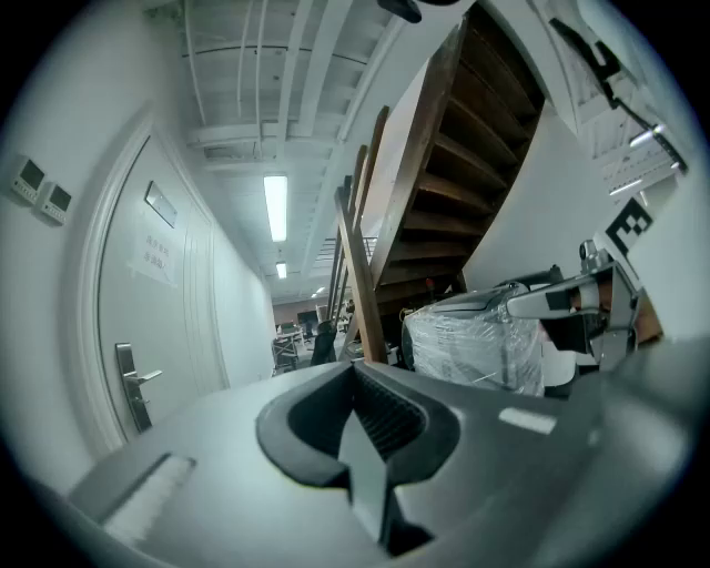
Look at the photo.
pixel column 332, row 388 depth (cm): 8.2
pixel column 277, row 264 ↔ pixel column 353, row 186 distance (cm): 211.2
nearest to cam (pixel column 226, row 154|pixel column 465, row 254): pixel column 226, row 154
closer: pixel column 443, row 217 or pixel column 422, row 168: pixel column 422, row 168
